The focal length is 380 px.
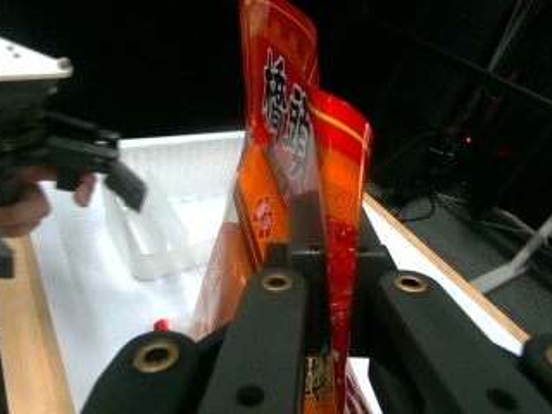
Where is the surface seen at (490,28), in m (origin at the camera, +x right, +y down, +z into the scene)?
(0.799, -0.664, 1.366)

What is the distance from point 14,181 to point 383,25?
55.64 inches

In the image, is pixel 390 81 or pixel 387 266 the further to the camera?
pixel 390 81

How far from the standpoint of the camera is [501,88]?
3.454ft

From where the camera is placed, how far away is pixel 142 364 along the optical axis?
0.06 metres

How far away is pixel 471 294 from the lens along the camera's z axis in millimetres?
560

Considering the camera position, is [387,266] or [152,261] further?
[152,261]

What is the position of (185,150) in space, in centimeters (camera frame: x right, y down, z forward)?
(-12.3, -7.6, 51.3)

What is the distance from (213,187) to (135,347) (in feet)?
1.72

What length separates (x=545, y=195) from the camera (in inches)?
67.58

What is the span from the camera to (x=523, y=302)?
153.9cm

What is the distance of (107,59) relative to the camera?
42.69 inches

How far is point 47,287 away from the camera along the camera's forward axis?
0.39 m

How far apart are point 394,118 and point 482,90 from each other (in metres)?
0.56

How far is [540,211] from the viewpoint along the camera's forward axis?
5.790ft

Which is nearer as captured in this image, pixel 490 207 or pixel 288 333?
pixel 288 333
